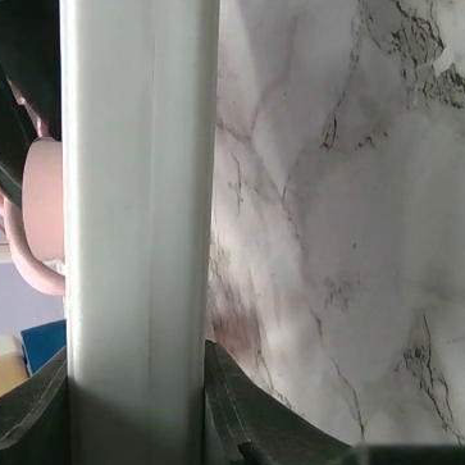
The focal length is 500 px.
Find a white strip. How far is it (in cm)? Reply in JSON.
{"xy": [137, 35], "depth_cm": 9.5}
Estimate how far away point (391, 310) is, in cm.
17.2
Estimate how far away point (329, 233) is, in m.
0.197
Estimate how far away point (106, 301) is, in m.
0.104
